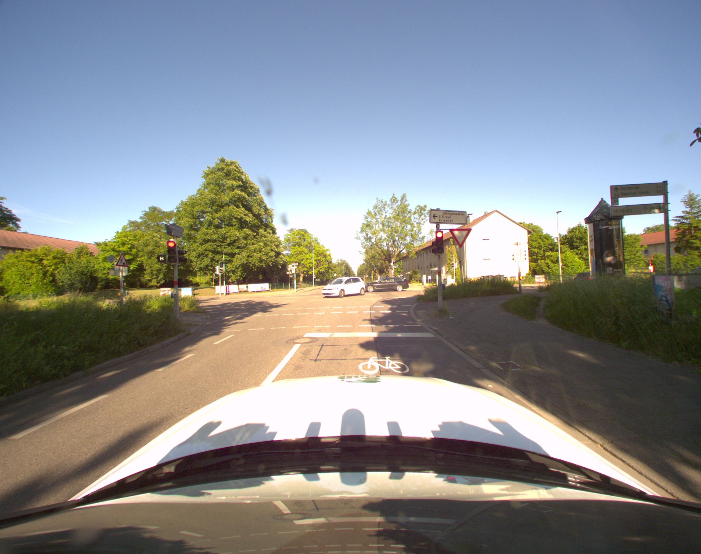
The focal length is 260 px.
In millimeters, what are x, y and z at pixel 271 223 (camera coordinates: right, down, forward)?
(-13401, -8138, 41871)

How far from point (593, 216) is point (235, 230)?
102 feet

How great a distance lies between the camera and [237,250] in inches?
1193

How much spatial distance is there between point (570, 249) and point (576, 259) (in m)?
1.64

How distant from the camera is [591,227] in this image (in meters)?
16.1

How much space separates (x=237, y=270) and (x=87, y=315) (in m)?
25.1

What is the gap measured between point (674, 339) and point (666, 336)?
0.10 meters

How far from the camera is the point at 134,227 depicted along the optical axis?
151ft

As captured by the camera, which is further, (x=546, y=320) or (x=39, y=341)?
(x=546, y=320)

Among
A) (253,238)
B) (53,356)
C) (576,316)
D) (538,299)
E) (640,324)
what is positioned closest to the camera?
(53,356)

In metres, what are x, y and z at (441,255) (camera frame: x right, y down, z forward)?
(14.75, -3.30, 44.73)

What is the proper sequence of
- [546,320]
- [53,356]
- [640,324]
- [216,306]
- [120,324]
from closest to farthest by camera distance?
[53,356] → [640,324] → [120,324] → [546,320] → [216,306]

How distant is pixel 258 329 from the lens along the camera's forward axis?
817 cm

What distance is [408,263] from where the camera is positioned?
221 feet

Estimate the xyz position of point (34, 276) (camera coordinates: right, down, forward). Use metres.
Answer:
(-36.65, 0.08, 29.96)

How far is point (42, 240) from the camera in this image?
4294 cm

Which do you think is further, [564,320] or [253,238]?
[253,238]

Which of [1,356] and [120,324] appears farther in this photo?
[120,324]

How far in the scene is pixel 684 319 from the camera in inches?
178

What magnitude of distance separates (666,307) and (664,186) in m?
2.32

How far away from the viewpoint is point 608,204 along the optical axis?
5150mm

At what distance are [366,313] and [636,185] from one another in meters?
8.23

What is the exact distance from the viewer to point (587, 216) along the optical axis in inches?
634
